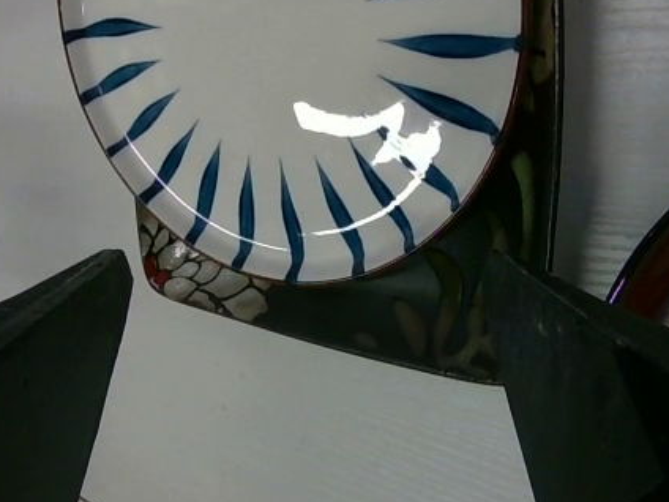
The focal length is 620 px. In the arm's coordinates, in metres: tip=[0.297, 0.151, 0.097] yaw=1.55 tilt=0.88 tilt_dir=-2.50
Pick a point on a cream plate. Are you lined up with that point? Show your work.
Cream plate: at (292, 5)
Where the gripper would land, going straight down: (440, 202)
Gap right in the picture ≈ -0.060 m
Gap up in the picture ≈ 0.067 m
Picture right, in the arm's axes = (cos(yaw), sin(yaw)) = (cos(1.55), sin(1.55)) = (0.021, 1.000)
Picture up, in the arm's axes = (-sin(yaw), cos(yaw)) = (-1.000, 0.021)
Move = gap right × picture right + gap up × picture up = -0.060 × (0.021, 1.000) + 0.067 × (-1.000, 0.021) = (-0.068, -0.059) m
New position = tip + move = (0.297, 0.151) + (-0.068, -0.059) = (0.229, 0.092) m
Distance to move = √((-0.068)² + (-0.059)²) = 0.090 m
Lined up (within 0.02 m)? 0.090 ≥ 0.02, so no
